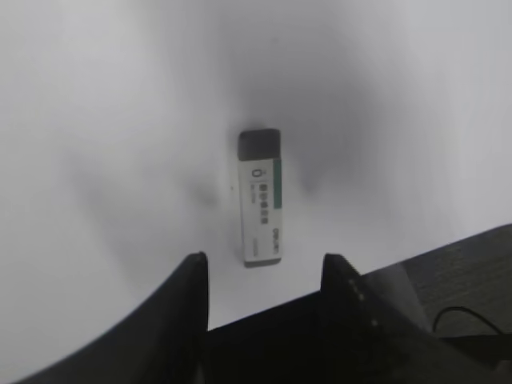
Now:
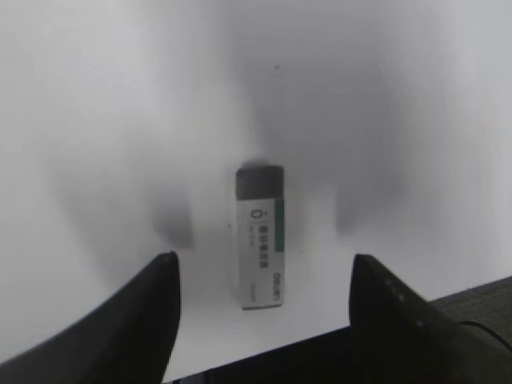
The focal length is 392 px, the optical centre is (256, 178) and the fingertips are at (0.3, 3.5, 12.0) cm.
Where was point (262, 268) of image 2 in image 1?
[263, 224]
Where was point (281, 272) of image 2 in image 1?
[279, 227]
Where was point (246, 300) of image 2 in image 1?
[249, 255]
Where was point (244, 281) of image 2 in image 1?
[247, 236]
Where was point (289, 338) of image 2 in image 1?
[285, 293]
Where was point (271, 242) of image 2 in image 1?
[270, 200]
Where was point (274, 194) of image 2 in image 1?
[272, 155]
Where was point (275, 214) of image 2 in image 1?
[273, 173]
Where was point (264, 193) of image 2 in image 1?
[263, 154]
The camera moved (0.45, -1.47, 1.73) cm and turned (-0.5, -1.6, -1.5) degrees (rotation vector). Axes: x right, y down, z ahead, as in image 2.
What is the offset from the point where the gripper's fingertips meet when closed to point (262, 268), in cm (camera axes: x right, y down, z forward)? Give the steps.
In image 1: (263, 224)
Lens distortion: small
Without the rotation = (263, 224) rotated by (0.5, 1.6, 1.5) degrees = (273, 221)
Shift in y = 221 - 268 = -47 px
Pixels from centre = 221 - 178 = 43 px
Depth = (focal length * move down - pixels from centre * move ahead) / shift = (392 * (-1.47) - 43 * 1.73) / (-47) = (-576.24 - 74.39) / (-47) = -650.63 / (-47) = 13.8 cm
Right of the camera = (x - centre x) * depth / focal length = (262 - 256) * 13.8 / 392 = 0.2 cm
Down from the camera = (y - centre y) * depth / focal length = (268 - 178) * 13.8 / 392 = 3.2 cm
From the fingertips = (right, down, depth) - fingertips = (0.2, 3.2, 13.8) - (0.3, 3.5, 12.0) = (-0.1, -0.3, 1.8) cm
Would the fingertips close on that exact spot? no
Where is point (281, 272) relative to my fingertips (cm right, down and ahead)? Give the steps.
In image 1: (279, 227)
Lens distortion: small
Without the rotation = (279, 227) rotated by (0.5, 1.6, 1.5) degrees = (289, 224)
Shift in y = 224 - 272 = -48 px
Pixels from centre = 224 - 178 = 46 px
Depth = (focal length * move down - pixels from centre * move ahead) / shift = (392 * (-1.47) - 46 * 1.73) / (-48) = (-576.24 - 79.58) / (-48) = -655.82 / (-48) = 13.7 cm
Right of the camera = (x - centre x) * depth / focal length = (281 - 256) * 13.7 / 392 = 0.9 cm
Down from the camera = (y - centre y) * depth / focal length = (272 - 178) * 13.7 / 392 = 3.3 cm
From the fingertips = (right, down, depth) - fingertips = (0.9, 3.3, 13.7) - (0.3, 3.5, 12.0) = (0.6, -0.2, 1.7) cm
Would the fingertips close on that exact spot? no
